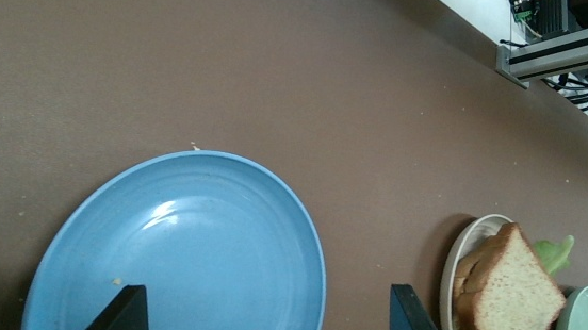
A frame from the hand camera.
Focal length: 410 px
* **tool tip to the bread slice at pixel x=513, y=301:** 0.387 m
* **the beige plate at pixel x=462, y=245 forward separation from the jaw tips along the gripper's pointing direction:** 0.278 m
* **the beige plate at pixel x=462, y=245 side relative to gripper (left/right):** right
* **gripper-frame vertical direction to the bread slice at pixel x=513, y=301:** down
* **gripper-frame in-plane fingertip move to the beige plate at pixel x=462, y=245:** right: 0.191 m / down: 0.080 m
